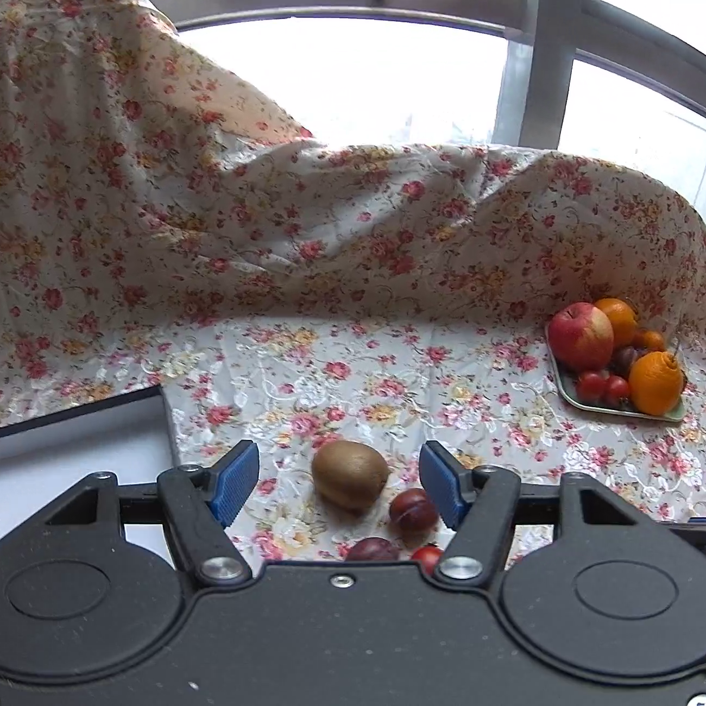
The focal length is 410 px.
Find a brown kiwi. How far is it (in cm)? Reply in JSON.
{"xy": [348, 473], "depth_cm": 27.1}
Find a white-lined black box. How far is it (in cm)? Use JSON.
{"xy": [13, 478], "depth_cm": 27.1}
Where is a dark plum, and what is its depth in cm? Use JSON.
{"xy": [413, 510], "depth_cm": 26.1}
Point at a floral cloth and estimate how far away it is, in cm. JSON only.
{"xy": [285, 245], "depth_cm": 43.6}
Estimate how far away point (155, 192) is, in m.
0.39
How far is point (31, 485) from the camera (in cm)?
26.9
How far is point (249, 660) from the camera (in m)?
0.04
